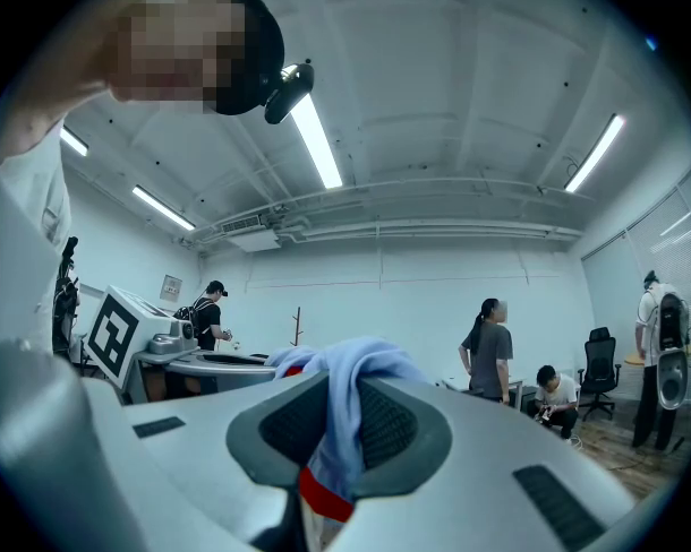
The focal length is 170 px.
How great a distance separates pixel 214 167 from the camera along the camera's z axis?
6.171 feet

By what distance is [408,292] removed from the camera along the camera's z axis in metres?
2.279

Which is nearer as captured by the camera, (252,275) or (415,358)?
(415,358)

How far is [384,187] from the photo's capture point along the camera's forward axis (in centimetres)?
245.0

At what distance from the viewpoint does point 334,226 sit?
7.422ft

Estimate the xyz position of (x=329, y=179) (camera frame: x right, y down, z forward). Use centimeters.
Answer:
(-16.0, -95.4, 155.8)

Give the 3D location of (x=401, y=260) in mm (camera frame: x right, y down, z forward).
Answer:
(834, -231, 2468)

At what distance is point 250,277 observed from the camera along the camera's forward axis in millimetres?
3039

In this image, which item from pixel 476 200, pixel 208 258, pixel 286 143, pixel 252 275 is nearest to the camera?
pixel 286 143

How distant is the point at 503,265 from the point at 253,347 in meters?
4.191

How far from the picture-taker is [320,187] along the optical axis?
2.516 m

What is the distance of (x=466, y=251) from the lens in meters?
2.273

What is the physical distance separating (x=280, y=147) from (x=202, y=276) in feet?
11.710

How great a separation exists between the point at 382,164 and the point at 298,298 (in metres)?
2.383

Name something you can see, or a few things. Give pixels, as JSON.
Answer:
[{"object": "red strip", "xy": [323, 492]}]

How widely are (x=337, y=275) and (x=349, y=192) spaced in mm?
1300

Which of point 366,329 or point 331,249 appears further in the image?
point 331,249

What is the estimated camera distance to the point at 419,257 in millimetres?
2419
